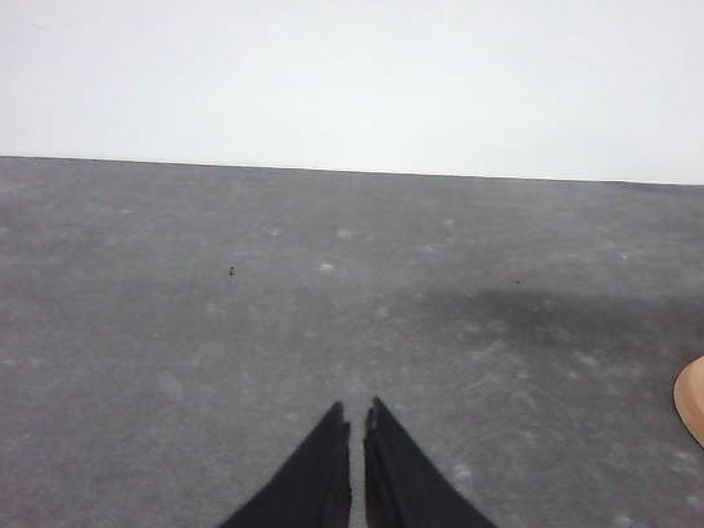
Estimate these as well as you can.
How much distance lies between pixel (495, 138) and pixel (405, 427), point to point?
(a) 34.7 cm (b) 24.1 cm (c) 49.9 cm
(c) 49.9 cm

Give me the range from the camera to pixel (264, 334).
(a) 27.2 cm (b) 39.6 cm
(b) 39.6 cm

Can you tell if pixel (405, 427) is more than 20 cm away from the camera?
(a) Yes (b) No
(a) Yes

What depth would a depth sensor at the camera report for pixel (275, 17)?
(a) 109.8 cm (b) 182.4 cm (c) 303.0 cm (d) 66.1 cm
(d) 66.1 cm

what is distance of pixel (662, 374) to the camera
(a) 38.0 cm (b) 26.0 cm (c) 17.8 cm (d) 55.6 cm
(a) 38.0 cm

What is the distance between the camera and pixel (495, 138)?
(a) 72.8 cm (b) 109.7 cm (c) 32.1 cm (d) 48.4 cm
(a) 72.8 cm

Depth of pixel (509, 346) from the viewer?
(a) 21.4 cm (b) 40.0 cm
(b) 40.0 cm

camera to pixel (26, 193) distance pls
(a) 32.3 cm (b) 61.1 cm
(b) 61.1 cm

